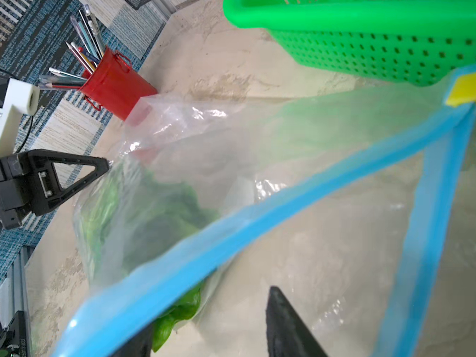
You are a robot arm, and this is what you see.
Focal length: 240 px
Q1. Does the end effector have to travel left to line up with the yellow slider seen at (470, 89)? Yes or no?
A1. no

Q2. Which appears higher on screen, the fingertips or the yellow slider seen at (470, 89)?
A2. the yellow slider seen at (470, 89)

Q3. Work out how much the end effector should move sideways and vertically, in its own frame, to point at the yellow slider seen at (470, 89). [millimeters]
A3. 117 to the right; 69 up

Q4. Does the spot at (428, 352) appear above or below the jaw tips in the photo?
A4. below

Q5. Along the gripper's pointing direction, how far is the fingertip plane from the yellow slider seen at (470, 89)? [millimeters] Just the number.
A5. 49

